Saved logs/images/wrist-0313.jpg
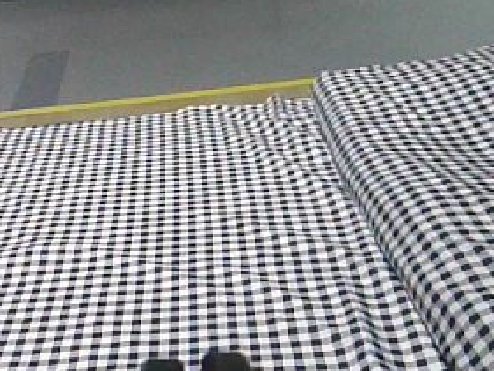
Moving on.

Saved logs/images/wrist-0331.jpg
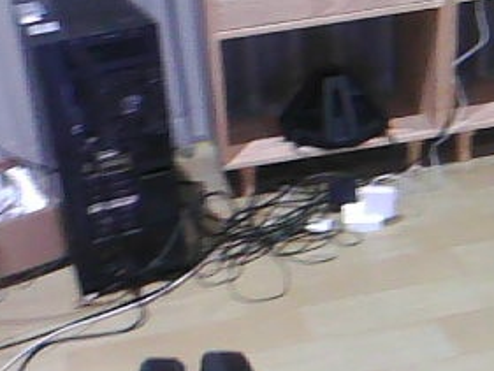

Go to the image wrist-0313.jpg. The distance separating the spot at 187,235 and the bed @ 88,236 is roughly 13.0 cm.
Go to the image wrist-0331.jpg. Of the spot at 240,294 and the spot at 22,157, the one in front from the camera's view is the spot at 240,294.
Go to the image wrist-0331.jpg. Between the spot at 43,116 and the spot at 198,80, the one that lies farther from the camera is the spot at 198,80.
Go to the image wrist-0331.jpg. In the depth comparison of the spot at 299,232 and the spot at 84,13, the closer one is the spot at 84,13.
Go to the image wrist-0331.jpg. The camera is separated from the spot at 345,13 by 208.8 cm.
